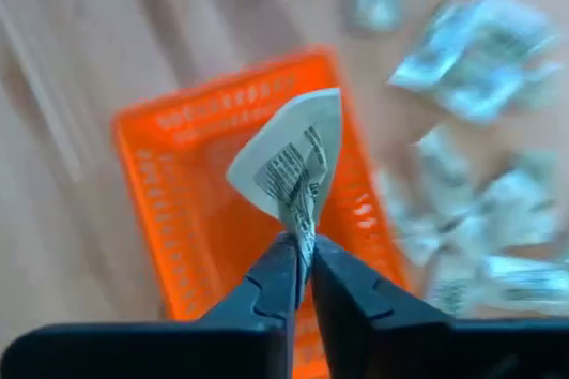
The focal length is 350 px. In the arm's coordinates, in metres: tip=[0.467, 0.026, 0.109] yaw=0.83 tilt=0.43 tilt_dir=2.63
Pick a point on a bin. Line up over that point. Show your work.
Bin: at (194, 240)
Going straight down, the gripper lands at: (308, 226)
Offset right in the image ~ -0.068 m
Offset up in the image ~ -0.008 m
Image right, in the arm's axes = (cos(yaw), sin(yaw)) = (cos(0.83), sin(0.83)) = (0.675, 0.738)
Image up, in the arm's axes = (-sin(yaw), cos(yaw)) = (-0.738, 0.675)
Move = offset right * image right + offset up * image up = -0.068 * (0.675, 0.738) + (-0.008) * (-0.738, 0.675) = (-0.040, -0.056) m
Goal = tip + move = (0.467, 0.026) + (-0.040, -0.056) = (0.427, -0.030) m
Length of the move = sqrt((-0.040)**2 + (-0.056)**2) = 0.069 m
Already lined up (within 0.02 m)? 0.069 >= 0.02, so no
